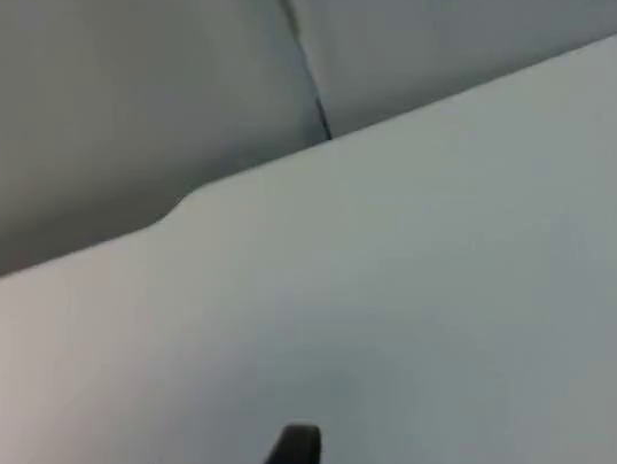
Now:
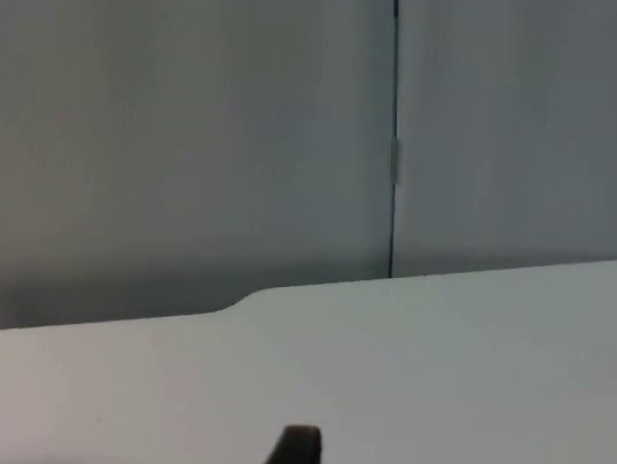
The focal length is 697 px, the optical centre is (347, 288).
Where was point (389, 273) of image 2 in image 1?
[326, 136]
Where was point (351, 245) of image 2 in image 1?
[275, 115]
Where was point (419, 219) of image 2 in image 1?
[341, 66]
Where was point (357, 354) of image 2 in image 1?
[306, 231]
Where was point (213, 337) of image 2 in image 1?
[151, 252]
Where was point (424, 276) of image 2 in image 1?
[364, 128]
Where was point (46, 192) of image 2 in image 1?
out of view
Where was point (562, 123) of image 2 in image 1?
out of view
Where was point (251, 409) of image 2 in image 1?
[206, 318]
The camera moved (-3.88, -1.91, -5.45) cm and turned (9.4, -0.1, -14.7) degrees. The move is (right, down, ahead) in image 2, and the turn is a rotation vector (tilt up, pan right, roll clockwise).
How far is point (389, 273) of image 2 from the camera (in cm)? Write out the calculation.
In image 1: (326, 136)
Lens distortion: small
Corrected for the turn = (326, 136) rotated by (-9.4, 0.1, 14.7) degrees = (352, 251)
Disparity in x = 352 − 389 = -37 px
Pixels from centre = 352 − 347 = 5 px
Depth = (focal length × move right − pixels from centre × move ahead) ÷ disparity = (697 × (-3.88) − 5 × (-5.45)) ÷ (-37) = (-2704.36 − (-27.25)) ÷ (-37) = -2677.11 ÷ (-37) = 72.4 cm
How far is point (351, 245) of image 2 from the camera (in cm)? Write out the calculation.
In image 1: (275, 115)
Lens distortion: small
Corrected for the turn = (275, 115) rotated by (-9.4, 0.1, 14.7) degrees = (309, 220)
Disparity in x = 309 − 351 = -42 px
Pixels from centre = 309 − 347 = -38 px
Depth = (focal length × move right − pixels from centre × move ahead) ÷ disparity = (697 × (-3.88) − (-38) × (-5.45)) ÷ (-42) = (-2704.36 − 207.1) ÷ (-42) = -2911.46 ÷ (-42) = 69.3 cm
